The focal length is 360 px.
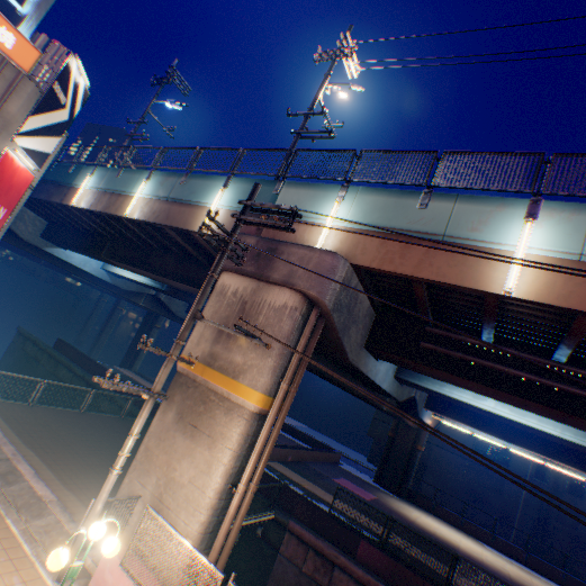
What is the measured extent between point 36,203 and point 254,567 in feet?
79.7

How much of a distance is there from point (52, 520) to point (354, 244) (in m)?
10.6

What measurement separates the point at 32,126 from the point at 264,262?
37.2ft

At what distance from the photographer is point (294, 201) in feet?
39.5

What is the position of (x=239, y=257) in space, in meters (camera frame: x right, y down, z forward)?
(-1.52, -1.02, 9.96)

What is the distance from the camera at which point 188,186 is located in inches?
588

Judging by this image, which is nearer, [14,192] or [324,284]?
[324,284]

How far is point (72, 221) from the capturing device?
23.1 metres

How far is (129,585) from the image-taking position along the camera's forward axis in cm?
699

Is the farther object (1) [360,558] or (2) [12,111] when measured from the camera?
(1) [360,558]

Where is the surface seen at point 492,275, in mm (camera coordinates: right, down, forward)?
(4621, -433, 8583)

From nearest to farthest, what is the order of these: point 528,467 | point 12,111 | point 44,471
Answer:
1. point 44,471
2. point 12,111
3. point 528,467

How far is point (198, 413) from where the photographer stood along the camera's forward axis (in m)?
9.63

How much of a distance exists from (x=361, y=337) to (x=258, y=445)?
16.9 ft

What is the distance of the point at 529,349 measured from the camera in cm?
1071

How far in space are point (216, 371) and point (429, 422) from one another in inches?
1044

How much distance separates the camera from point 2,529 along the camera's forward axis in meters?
8.04

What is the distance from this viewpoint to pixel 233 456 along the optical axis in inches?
349

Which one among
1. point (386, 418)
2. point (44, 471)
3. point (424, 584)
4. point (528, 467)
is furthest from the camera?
point (386, 418)

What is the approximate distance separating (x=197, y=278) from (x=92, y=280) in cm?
1959

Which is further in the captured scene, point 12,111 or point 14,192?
point 14,192

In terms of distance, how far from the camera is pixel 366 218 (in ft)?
34.8

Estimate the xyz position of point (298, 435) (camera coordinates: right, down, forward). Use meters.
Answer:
(0.54, 15.75, 40.10)
